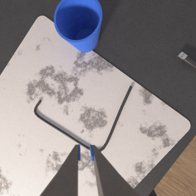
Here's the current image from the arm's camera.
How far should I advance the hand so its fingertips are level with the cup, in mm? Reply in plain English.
In the gripper's forward direction, the gap from the tips to the cup measures 147 mm.
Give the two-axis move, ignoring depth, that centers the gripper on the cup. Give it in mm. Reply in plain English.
To center the cup on the tool axis, the gripper moves 5 mm to the left and 157 mm up.
